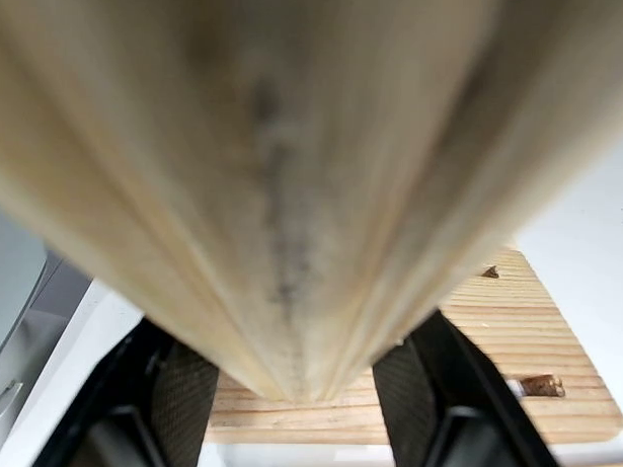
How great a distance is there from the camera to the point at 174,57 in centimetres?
4.1

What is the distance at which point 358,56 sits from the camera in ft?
0.14

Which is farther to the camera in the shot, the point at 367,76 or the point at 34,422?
the point at 34,422

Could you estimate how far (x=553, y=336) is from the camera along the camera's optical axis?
0.16 meters

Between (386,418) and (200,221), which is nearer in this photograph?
(200,221)

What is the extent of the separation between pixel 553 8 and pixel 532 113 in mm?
13

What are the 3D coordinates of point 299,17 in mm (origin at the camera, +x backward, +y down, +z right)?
(-40, -27, -2)

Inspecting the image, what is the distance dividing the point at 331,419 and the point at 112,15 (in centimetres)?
13.0

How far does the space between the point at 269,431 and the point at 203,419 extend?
0.05 meters

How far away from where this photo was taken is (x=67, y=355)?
0.588 feet

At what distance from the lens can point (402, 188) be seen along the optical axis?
48 mm

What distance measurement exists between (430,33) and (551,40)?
0.053 ft

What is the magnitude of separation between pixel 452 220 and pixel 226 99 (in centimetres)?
4.0

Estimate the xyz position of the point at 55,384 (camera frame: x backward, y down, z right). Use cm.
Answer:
(-16.7, 8.6, -14.6)

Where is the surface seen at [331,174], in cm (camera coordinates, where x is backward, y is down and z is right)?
(-4.6, -0.9, 0.3)

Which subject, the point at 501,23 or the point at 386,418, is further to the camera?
the point at 386,418

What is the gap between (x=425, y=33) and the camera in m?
0.04

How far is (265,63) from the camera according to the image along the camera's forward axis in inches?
1.60

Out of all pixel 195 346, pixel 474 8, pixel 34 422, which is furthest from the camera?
pixel 34 422

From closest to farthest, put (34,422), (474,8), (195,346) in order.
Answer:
1. (474,8)
2. (195,346)
3. (34,422)

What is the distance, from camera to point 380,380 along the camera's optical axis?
0.08 meters

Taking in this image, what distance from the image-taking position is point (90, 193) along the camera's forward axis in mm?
49
